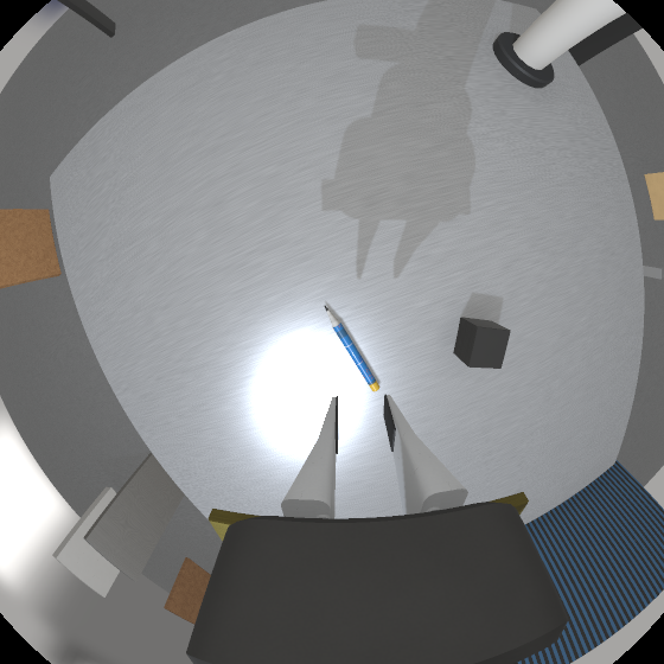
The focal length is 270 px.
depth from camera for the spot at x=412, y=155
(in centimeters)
21.6 cm.

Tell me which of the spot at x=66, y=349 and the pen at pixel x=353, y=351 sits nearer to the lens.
The pen at pixel x=353, y=351.

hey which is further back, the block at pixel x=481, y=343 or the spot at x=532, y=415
The spot at x=532, y=415.

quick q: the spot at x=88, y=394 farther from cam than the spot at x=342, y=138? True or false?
True.

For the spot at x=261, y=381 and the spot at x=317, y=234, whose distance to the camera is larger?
The spot at x=261, y=381.

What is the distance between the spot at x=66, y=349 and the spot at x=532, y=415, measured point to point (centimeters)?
226.1 cm.

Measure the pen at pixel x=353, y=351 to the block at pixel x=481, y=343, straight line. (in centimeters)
12.4 cm.

